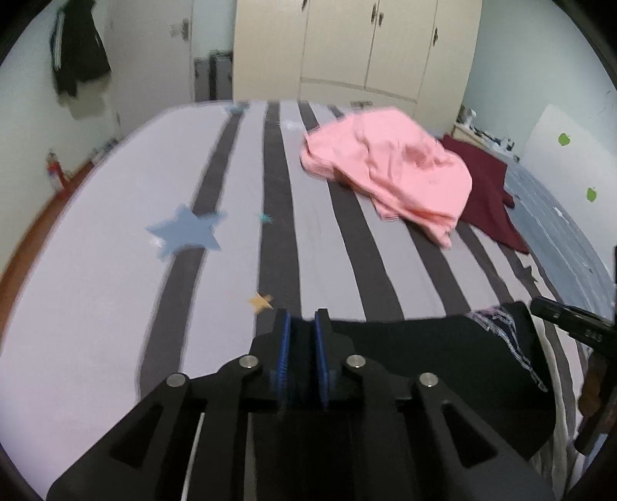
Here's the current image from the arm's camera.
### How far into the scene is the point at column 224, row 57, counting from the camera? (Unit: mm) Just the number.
1002

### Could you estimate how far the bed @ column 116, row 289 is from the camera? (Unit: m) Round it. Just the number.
0.20

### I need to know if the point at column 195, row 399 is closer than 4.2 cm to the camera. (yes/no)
No

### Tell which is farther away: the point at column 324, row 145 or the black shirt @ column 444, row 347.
point at column 324, row 145

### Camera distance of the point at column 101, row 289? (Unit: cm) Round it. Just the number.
19

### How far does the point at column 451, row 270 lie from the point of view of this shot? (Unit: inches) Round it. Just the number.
10

